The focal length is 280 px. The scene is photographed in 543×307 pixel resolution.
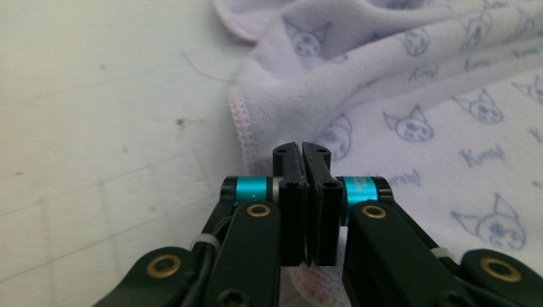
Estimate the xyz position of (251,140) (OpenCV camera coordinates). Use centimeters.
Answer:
(-0.8, -0.5, 10.4)

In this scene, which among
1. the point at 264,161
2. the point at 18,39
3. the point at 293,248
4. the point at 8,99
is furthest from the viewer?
the point at 18,39

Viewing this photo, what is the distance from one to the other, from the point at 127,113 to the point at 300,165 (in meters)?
0.093

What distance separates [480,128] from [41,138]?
0.699 feet

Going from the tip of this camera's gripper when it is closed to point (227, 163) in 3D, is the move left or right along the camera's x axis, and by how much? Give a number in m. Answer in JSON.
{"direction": "left", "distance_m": 0.029}

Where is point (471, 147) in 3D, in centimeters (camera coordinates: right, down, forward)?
(9.8, -0.3, 13.5)

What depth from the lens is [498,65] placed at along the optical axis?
175mm

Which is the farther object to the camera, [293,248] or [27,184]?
[27,184]

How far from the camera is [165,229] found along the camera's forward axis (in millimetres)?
105

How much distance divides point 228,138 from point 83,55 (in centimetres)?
9.5

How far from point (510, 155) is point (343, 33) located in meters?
0.109

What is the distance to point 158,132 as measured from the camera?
5.08 inches

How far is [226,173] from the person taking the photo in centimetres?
11.7

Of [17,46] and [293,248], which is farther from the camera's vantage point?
[17,46]

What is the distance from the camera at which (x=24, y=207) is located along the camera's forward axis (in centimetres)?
10.3

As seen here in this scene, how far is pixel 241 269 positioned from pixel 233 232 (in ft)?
0.037

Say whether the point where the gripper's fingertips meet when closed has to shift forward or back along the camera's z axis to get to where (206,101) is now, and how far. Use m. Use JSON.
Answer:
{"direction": "forward", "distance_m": 0.030}

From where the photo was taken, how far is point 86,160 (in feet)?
0.382

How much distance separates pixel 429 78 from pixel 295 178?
0.129 meters

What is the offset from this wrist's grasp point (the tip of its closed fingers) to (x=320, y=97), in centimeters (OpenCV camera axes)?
(1.2, -3.2, 0.9)

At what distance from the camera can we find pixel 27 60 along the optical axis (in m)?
0.143

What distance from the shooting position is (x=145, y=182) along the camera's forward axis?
0.115m

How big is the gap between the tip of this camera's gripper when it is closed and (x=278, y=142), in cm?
1.4

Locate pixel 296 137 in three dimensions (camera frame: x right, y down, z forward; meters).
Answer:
(0.010, -0.007, 0.115)

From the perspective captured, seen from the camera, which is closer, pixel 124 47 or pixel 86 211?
pixel 86 211

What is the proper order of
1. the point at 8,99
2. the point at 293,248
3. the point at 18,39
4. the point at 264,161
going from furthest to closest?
the point at 18,39 → the point at 8,99 → the point at 264,161 → the point at 293,248

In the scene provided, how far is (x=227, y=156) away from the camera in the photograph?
127 millimetres
